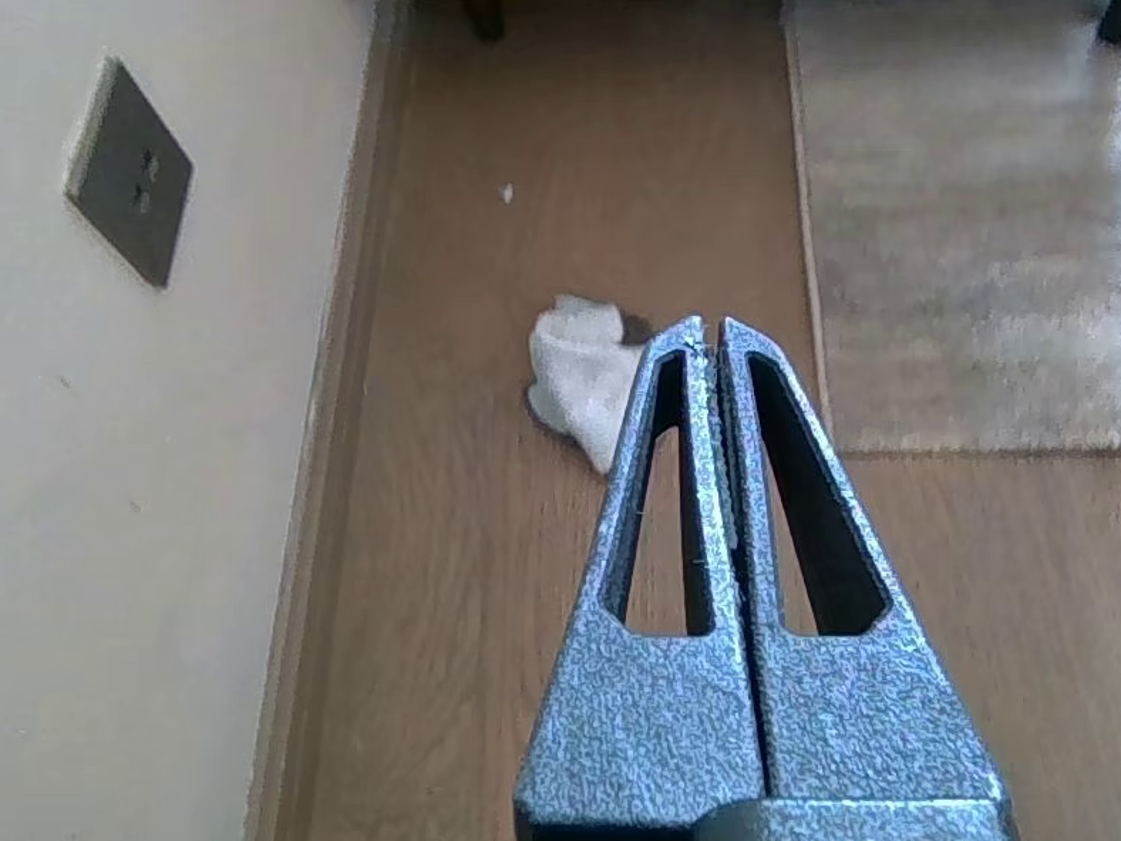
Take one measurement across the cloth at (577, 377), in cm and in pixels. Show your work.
Actual size ≈ 11.7 cm
Edge pixels: (559, 435), (601, 302)
Apparent size = √((601 − 559)² + (435 − 302)²) = 139 px
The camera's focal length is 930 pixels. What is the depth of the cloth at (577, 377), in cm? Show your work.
Distance = focal length × actual size ÷ apparent size = 930 × 11.7 ÷ 139 = 78.3 cm
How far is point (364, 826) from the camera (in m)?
0.671
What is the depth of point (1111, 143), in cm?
89.3
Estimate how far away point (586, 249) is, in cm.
87.0
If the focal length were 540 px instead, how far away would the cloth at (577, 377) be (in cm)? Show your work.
Distance = focal length × actual size ÷ apparent size = 540 × 11.7 ÷ 139 = 45.5 cm
